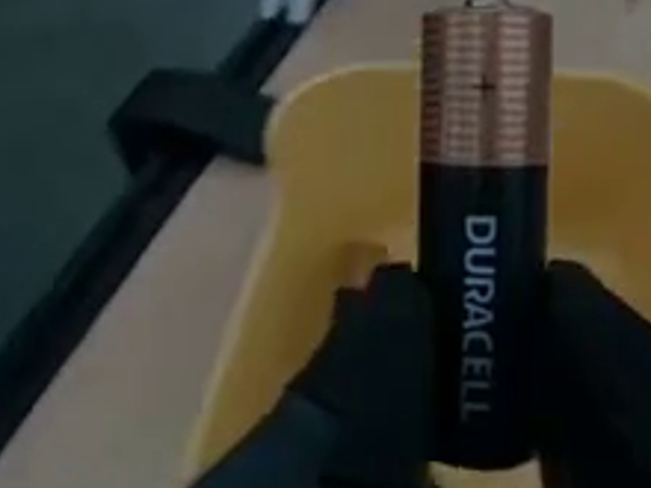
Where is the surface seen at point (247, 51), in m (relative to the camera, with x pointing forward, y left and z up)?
(0.343, 0.028, 0.069)

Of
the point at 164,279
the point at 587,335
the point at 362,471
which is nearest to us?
the point at 362,471

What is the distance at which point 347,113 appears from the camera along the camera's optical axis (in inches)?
9.40

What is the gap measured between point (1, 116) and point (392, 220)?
1.459 m

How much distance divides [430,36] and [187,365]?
7.12 inches

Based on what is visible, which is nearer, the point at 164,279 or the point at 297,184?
the point at 297,184

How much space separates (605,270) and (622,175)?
27mm

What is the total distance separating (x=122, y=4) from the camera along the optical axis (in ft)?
5.684

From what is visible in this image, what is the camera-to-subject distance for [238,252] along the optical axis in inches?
11.32

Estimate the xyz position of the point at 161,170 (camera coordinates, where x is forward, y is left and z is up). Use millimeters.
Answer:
(313, 53, 24)

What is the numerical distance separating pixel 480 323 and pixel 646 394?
27mm

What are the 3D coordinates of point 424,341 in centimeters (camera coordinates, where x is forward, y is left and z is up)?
(8.6, -0.9, -0.8)

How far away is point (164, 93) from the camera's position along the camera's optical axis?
0.324m

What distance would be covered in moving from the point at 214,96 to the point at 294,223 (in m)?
0.095

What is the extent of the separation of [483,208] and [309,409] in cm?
3.4

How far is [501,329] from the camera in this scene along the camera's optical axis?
9.9 centimetres

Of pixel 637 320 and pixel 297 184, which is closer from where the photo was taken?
pixel 637 320

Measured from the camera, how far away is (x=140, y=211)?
0.996 feet

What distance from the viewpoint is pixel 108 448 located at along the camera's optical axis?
10.03 inches

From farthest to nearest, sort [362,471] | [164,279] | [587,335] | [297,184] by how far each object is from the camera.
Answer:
[164,279], [297,184], [587,335], [362,471]

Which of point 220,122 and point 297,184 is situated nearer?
point 297,184

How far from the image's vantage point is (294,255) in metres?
0.241

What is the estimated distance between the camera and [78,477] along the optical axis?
251 millimetres
